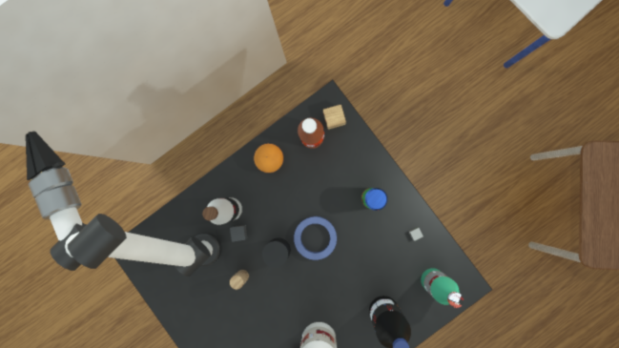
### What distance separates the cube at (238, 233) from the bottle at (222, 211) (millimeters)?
About 154 mm

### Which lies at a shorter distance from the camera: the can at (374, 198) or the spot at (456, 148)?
The can at (374, 198)

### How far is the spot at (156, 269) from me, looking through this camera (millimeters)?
About 1293 mm

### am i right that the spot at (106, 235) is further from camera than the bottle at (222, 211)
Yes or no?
No

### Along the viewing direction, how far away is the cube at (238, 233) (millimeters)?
About 1254 mm

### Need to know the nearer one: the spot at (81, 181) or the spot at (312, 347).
The spot at (312, 347)

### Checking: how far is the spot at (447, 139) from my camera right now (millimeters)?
About 2164 mm

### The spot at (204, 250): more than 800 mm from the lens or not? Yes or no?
Yes

